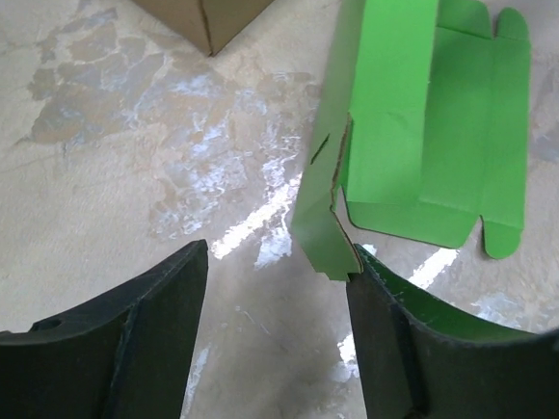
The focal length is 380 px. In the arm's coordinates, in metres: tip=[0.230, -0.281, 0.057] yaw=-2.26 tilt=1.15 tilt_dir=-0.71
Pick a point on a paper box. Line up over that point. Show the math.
Paper box: pixel (435, 156)
Where the gripper would land: (275, 266)
Gap right in the picture ≈ 0.090 m
Gap up in the picture ≈ 0.062 m
Picture right, in the arm's axes = (cos(yaw), sin(yaw)) = (cos(-2.26), sin(-2.26)) = (-0.636, -0.772)
Picture up, in the arm's axes = (-sin(yaw), cos(yaw)) = (0.772, -0.636)
Move = gap right × picture right + gap up × picture up = 0.090 × (-0.636, -0.772) + 0.062 × (0.772, -0.636) = (-0.009, -0.109) m
Goal = tip + move = (0.230, -0.281) + (-0.009, -0.109) = (0.221, -0.390) m
Distance to move = √((-0.009)² + (-0.109)²) = 0.109 m
Lined up before the move (within 0.02 m)? 0.109 ≥ 0.02, so no
